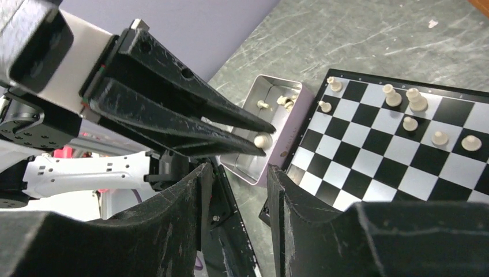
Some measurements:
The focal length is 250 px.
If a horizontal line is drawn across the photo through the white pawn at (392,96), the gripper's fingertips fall below it.
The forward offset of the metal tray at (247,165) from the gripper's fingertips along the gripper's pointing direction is 20.0 centimeters.
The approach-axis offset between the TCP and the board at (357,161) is 11.9 centimeters.
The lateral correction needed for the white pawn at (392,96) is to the right.
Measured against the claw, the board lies right.
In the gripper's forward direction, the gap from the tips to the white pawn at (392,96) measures 17.3 centimeters.
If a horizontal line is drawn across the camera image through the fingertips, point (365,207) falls below it.
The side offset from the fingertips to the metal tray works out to 0.1 centimeters to the right.
